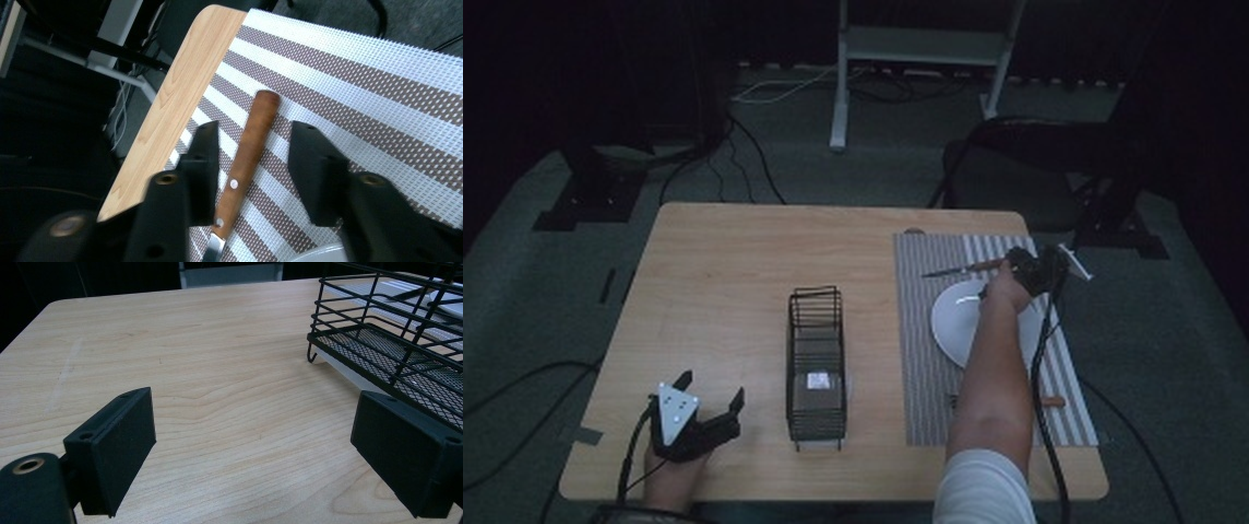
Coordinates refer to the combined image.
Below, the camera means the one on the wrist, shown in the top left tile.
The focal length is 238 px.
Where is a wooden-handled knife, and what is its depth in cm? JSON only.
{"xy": [245, 158], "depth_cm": 15.2}
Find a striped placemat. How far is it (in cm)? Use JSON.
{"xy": [381, 98], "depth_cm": 11.4}
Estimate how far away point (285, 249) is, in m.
0.131
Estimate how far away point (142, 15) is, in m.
1.799
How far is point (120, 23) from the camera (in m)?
1.397
